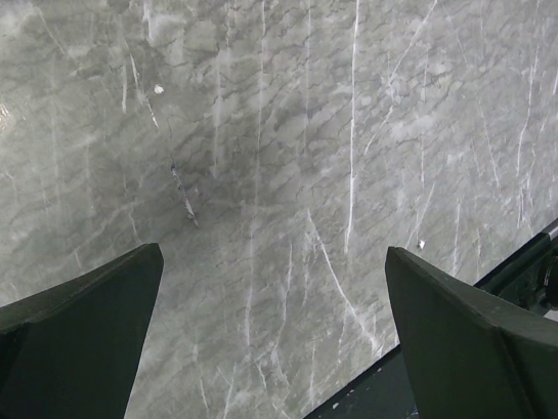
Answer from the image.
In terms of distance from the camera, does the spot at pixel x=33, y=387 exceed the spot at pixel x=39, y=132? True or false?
false
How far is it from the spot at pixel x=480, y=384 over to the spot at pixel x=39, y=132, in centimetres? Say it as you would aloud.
twenty-two centimetres
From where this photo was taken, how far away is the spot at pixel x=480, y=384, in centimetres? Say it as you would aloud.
eight centimetres
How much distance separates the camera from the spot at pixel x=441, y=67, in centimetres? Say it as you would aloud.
thirty-three centimetres
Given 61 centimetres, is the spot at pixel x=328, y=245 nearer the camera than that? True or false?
true
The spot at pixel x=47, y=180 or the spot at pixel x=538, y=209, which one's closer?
the spot at pixel x=47, y=180
